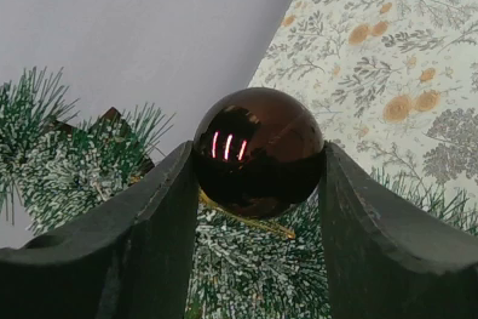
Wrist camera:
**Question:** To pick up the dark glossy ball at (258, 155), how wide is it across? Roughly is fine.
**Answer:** Roughly 35 mm

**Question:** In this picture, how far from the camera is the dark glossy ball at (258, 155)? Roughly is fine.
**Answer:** Roughly 119 mm

